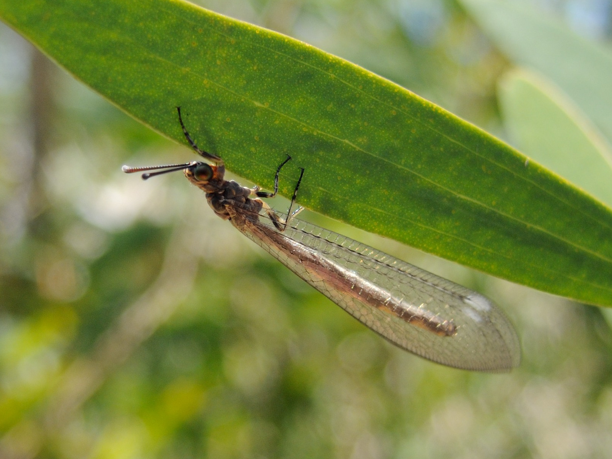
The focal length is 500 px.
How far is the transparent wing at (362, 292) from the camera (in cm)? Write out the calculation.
Edges: (229, 220), (519, 345)
True size ≈ 3.3 cm
Size in the image = √((519 − 229)² + (345 − 220)²) = 316 px
Distance from the camera = focal length × true size / size in the image = 500 × 3.3 / 316 = 5.2 cm
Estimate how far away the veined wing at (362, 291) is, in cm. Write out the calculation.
Edges: (229, 220), (518, 344)
True size ≈ 3.2 cm
Size in the image = √((518 − 229)² + (344 − 220)²) = 314 px
Distance from the camera = focal length × true size / size in the image = 500 × 3.2 / 314 = 5.1 cm
